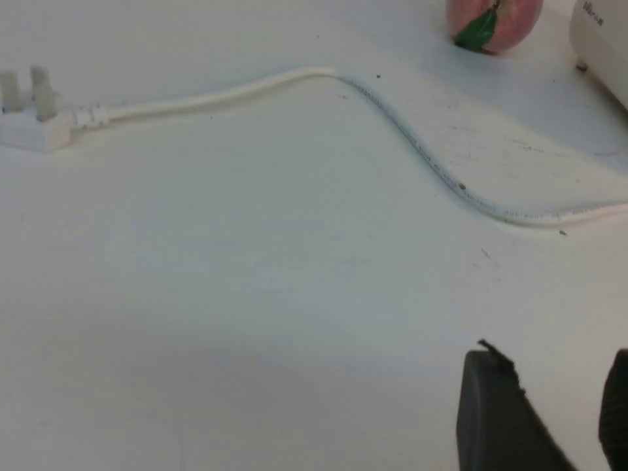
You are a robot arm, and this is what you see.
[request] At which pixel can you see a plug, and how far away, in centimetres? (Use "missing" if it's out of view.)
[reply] (x=27, y=114), 27 centimeters
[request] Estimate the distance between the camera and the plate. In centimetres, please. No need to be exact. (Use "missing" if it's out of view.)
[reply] missing
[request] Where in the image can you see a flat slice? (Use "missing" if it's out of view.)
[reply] missing
